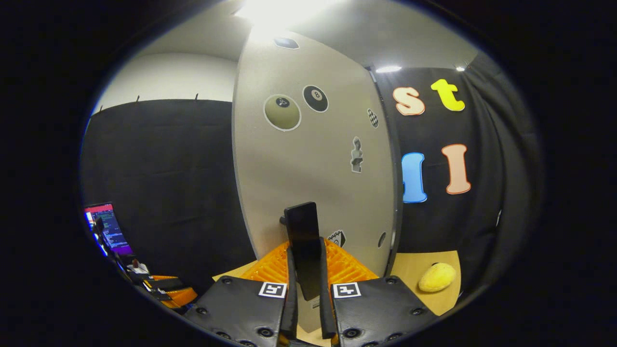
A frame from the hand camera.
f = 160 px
Operator: Distance of the point at <256, 124> from the lens?
Robot: Around 13.3 centimetres
Operator: in the picture how much farther away the point at <411, 186> is than the point at <272, 115>
Robot: Around 57.2 centimetres
Operator: From this vantage point, how far off is the point at <215, 207>?
Robot: Around 82.3 centimetres
Operator: closer one? the point at <263, 116> / the point at <423, 218>
Robot: The point at <263, 116>
